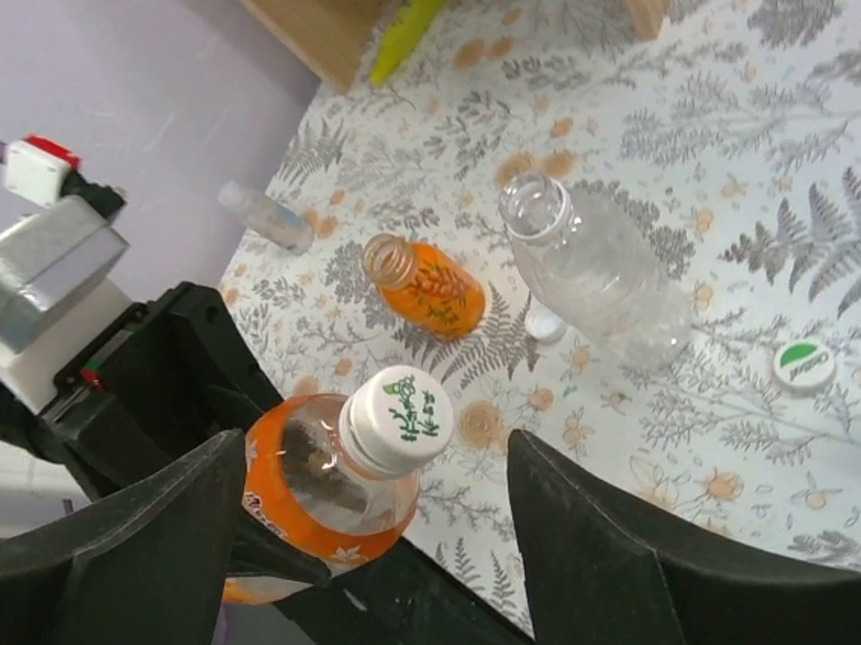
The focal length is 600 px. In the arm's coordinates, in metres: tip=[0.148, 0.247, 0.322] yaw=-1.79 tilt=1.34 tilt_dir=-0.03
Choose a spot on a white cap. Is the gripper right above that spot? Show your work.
White cap: at (399, 417)
Where the gripper would land: (690, 549)
Error right in the image ≈ -0.007 m
Error up in the image ≈ 0.015 m
Image right, in the arm's axes = (cos(yaw), sin(yaw)) = (cos(-1.79), sin(-1.79)) = (-0.217, -0.976)
Image up, in the arm's axes = (-sin(yaw), cos(yaw)) = (0.976, -0.217)
Move = error right × image right + error up × image up = -0.007 × (-0.217, -0.976) + 0.015 × (0.976, -0.217) = (0.016, 0.004) m
Target = tip + move = (0.148, 0.247) + (0.016, 0.004) = (0.164, 0.251) m
Distance to move = √(0.016² + 0.004²) = 0.016 m
Lined up (within 0.02 m)? 0.016 < 0.02, so yes
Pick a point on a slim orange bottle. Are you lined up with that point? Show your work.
Slim orange bottle: at (422, 283)
Where the gripper would land: (690, 549)
Error right in the image ≈ -0.136 m
Error up in the image ≈ 0.202 m
Image right, in the arm's axes = (cos(yaw), sin(yaw)) = (cos(-1.79), sin(-1.79)) = (-0.217, -0.976)
Image up, in the arm's axes = (-sin(yaw), cos(yaw)) = (0.976, -0.217)
Move = error right × image right + error up × image up = -0.136 × (-0.217, -0.976) + 0.202 × (0.976, -0.217) = (0.227, 0.089) m
Target = tip + move = (0.148, 0.247) + (0.227, 0.089) = (0.375, 0.336) m
Distance to move = √(0.227² + 0.089²) = 0.244 m
Lined up (within 0.02 m)? 0.244 ≥ 0.02, so no
